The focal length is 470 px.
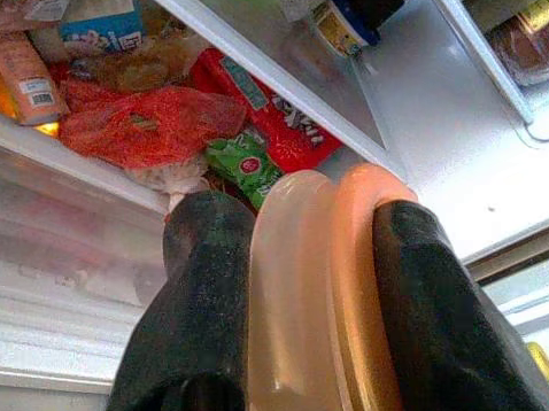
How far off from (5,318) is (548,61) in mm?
735

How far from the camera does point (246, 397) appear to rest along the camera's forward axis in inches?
2.23

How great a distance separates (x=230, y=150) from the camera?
527mm

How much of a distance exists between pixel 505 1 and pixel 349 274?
441 millimetres

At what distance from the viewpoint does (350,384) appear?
2.51 inches

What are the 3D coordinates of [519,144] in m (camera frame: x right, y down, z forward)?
(0.275, -0.070, 0.520)

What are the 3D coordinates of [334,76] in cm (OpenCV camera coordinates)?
(7.7, -16.7, 59.4)

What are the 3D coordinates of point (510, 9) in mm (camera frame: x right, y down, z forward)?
(217, -181, 424)

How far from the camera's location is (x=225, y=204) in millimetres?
98

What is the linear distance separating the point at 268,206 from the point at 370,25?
0.646 metres

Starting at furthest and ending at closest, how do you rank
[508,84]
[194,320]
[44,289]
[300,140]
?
1. [44,289]
2. [300,140]
3. [508,84]
4. [194,320]

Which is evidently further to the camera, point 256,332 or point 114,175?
point 114,175

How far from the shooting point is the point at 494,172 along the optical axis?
531 mm

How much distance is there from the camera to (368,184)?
9.7cm

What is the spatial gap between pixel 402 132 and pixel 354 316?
0.586m

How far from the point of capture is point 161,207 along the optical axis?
1.756ft

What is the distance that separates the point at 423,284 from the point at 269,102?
19.56 inches

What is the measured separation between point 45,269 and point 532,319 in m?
0.617

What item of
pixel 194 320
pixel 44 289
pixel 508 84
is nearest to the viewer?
pixel 194 320

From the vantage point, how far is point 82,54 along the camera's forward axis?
1.576ft

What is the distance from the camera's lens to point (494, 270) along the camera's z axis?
517mm

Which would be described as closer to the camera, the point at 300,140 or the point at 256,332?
the point at 256,332

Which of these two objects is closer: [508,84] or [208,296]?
[208,296]
